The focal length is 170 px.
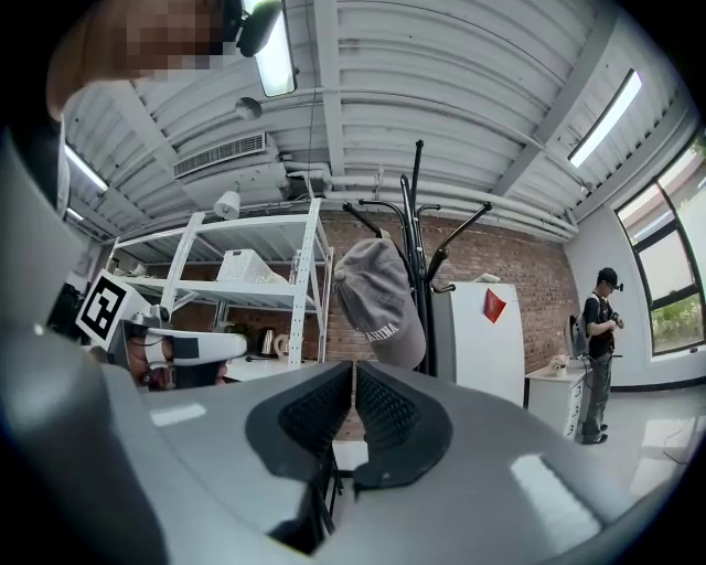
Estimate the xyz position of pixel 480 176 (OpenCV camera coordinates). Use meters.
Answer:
(1.406, -1.181, 1.436)

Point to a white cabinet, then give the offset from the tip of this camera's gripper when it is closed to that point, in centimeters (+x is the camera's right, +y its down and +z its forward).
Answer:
[481, 330], offset (67.1, 21.0, 63.3)

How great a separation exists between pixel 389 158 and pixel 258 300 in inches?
68.49

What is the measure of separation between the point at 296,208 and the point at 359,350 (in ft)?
5.010

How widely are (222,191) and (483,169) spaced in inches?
111.14

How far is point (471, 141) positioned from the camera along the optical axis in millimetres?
1108

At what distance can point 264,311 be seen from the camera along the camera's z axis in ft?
4.279

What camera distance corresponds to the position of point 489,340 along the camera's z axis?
2.362 ft

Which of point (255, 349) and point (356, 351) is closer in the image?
point (255, 349)

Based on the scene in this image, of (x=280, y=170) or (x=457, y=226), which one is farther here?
(x=457, y=226)

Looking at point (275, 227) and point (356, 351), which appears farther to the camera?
point (356, 351)

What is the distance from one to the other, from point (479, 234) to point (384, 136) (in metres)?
1.475

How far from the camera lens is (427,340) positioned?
1.076 ft

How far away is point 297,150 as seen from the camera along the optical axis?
53.20 inches

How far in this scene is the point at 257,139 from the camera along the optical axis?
1.005 metres

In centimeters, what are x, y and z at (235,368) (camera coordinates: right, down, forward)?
(-60.0, 43.7, 67.1)

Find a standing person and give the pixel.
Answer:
[602, 330]

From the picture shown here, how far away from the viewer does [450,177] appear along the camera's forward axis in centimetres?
154.7

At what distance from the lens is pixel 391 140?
4.136 feet
